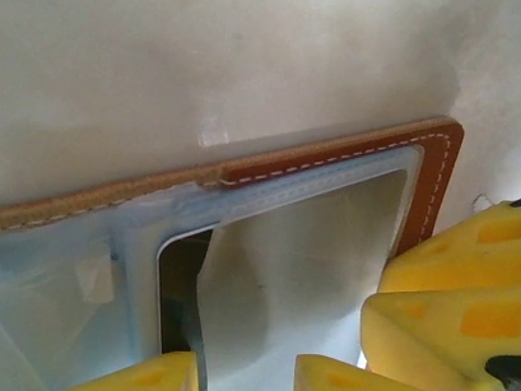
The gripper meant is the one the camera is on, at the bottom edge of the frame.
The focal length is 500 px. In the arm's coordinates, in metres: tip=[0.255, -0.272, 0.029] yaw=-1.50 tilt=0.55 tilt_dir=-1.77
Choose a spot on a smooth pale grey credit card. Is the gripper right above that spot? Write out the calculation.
Smooth pale grey credit card: pixel (289, 266)
Going straight down, the gripper lands at: (231, 354)
Gap right in the picture ≈ 0.013 m
Gap up in the picture ≈ 0.016 m
Picture right, in the arm's axes = (cos(yaw), sin(yaw)) = (cos(-1.50), sin(-1.50)) = (0.071, -0.997)
Picture up, in the arm's axes = (-sin(yaw), cos(yaw)) = (0.997, 0.071)
Move = gap right * picture right + gap up * picture up = 0.013 * (0.071, -0.997) + 0.016 * (0.997, 0.071) = (0.017, -0.012) m
New position = tip + move = (0.255, -0.272) + (0.017, -0.012) = (0.272, -0.284) m
Distance to move = sqrt(0.017^2 + (-0.012)^2) = 0.021 m
Lined up (within 0.02 m)? 0.021 >= 0.02, so no
